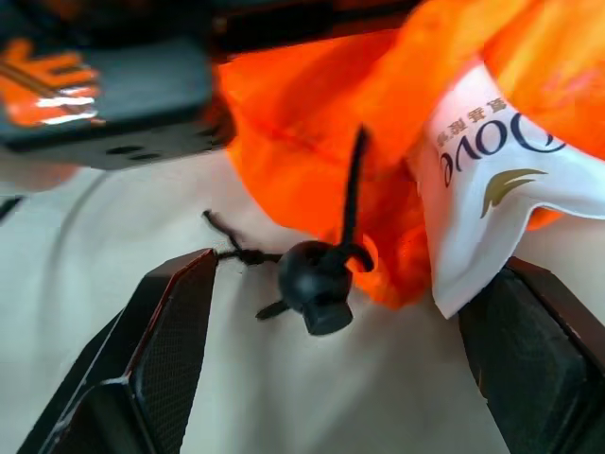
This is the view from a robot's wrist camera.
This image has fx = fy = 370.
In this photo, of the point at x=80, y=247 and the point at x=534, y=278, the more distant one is the point at x=80, y=247.
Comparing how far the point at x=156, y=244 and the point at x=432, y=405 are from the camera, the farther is the point at x=156, y=244.
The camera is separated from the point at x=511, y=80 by 0.08 meters.
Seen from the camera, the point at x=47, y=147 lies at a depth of 0.05 meters.
